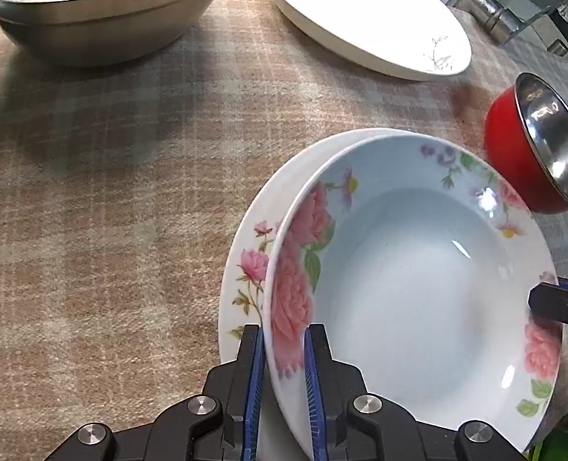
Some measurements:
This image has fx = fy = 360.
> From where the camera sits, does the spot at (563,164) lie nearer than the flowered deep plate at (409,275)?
no
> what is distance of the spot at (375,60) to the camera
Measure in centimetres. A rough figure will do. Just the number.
20
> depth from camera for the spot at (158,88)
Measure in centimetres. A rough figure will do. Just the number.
18
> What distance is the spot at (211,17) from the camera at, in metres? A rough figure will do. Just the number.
0.21
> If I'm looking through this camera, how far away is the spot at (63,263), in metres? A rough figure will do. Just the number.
0.14
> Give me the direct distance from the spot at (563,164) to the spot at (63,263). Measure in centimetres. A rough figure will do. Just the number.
36
